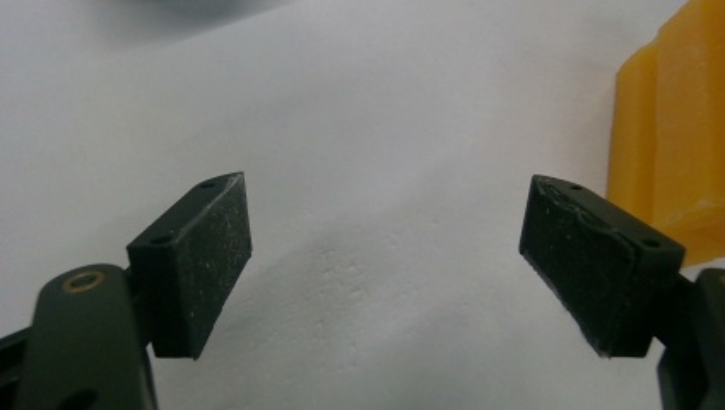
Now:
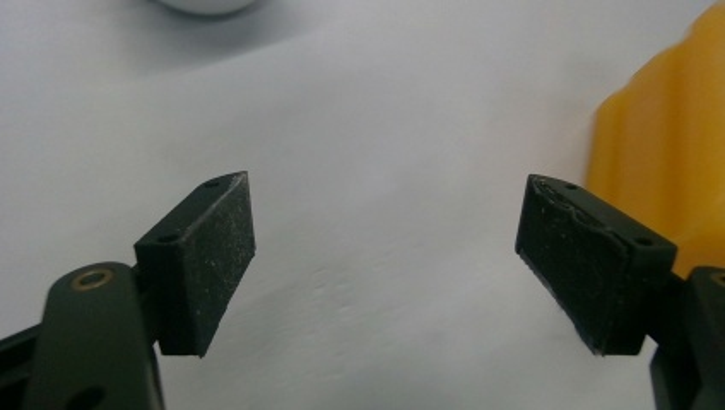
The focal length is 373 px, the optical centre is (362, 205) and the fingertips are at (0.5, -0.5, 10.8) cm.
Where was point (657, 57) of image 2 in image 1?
[688, 5]
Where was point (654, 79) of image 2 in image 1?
[690, 24]
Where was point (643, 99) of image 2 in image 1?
[678, 49]
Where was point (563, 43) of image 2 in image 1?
[577, 0]
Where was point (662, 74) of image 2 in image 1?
[698, 20]
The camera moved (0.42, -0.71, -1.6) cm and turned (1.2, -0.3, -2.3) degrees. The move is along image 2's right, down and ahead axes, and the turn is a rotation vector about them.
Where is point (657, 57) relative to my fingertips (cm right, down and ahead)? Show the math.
Match in image 1: (688, 5)
Lens distortion: small
Corrected for the turn = (688, 5) rotated by (-1.2, 0.3, 2.3) degrees = (696, 27)
Shift in x = 696 − 657 = 39 px
Pixels from centre = 696 − 362 = 334 px
Depth = (focal length × move right − pixels from centre × move ahead) ÷ shift = (373 × 0.42 − 334 × (-1.6)) ÷ 39 = (156.66 − (-534.4)) ÷ 39 = 691.06 ÷ 39 = 17.7 cm
Right of the camera ≈ 14.2 cm
Down from the camera ≈ -7.1 cm
From the fingertips = (right, down, depth) − fingertips = (14.2, -7.1, 17.7) − (0.5, -0.5, 10.8) = (13.7, -6.6, 6.9) cm
Between the fingers? no
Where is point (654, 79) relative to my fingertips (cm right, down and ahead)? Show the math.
Match in image 1: (690, 24)
Lens distortion: small
Corrected for the turn = (690, 24) rotated by (-1.2, 0.3, 2.3) degrees = (697, 46)
Shift in x = 697 − 654 = 43 px
Pixels from centre = 697 − 362 = 335 px
Depth = (focal length × move right − pixels from centre × move ahead) ÷ shift = (373 × 0.42 − 335 × (-1.6)) ÷ 43 = (156.66 − (-536)) ÷ 43 = 692.66 ÷ 43 = 16.1 cm
Right of the camera = (x − centre x) × depth ÷ focal length = (654 − 362) × 16.1 ÷ 373 = 12.6 cm
Down from the camera = (y − centre y) × depth ÷ focal length = (79 − 205) × 16.1 ÷ 373 = -5.4 cm
From the fingertips = (right, down, depth) − fingertips = (12.6, -5.4, 16.1) − (0.5, -0.5, 10.8) = (12.1, -4.9, 5.3) cm
Between the fingers? no
